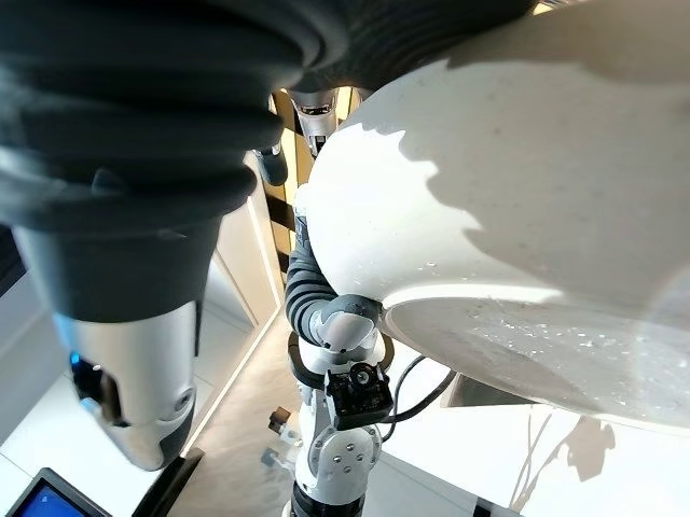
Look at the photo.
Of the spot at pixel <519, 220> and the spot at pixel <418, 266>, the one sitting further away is the spot at pixel <418, 266>.
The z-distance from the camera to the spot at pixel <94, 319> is 6.2 centimetres.
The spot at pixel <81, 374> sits 7.1 centimetres from the camera.
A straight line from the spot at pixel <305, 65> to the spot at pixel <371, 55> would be 2.1 centimetres long.
